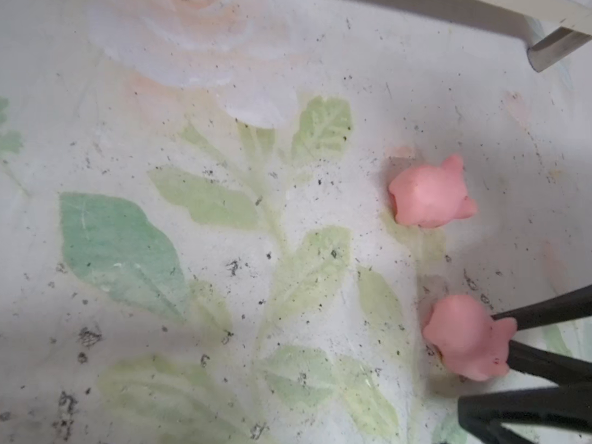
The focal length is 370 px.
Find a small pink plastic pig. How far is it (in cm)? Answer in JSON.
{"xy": [428, 190], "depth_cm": 18.2}
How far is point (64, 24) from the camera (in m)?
0.133
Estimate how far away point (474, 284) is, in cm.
22.4
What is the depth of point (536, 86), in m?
0.341
